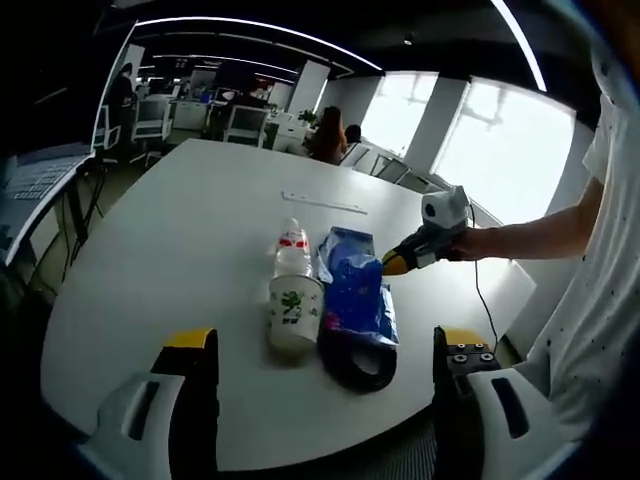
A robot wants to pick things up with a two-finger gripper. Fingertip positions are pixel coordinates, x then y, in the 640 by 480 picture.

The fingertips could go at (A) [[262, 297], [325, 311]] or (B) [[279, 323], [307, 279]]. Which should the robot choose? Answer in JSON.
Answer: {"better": "A", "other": "slips"}

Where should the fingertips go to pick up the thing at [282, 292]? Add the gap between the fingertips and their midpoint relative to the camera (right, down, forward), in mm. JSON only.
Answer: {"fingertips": [[259, 307], [327, 321]], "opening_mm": 86, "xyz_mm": [-38, 94, 243]}

